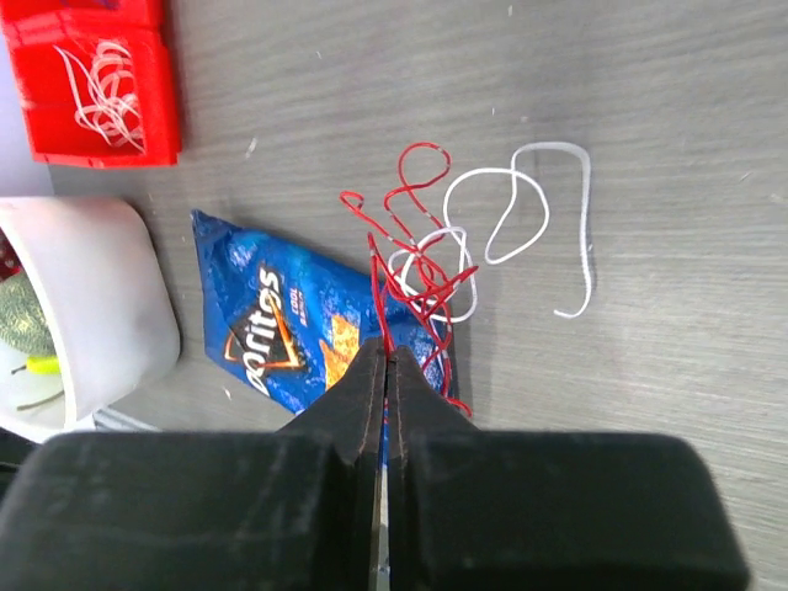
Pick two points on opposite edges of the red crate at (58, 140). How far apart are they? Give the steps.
Actual size: about 11.7 cm
Edges: (90, 29), (99, 166)
Size in the image = sqrt((99 - 90)^2 + (166 - 29)^2) = 137 px
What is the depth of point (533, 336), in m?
0.340
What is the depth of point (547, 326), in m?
0.332
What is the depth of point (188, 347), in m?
0.594
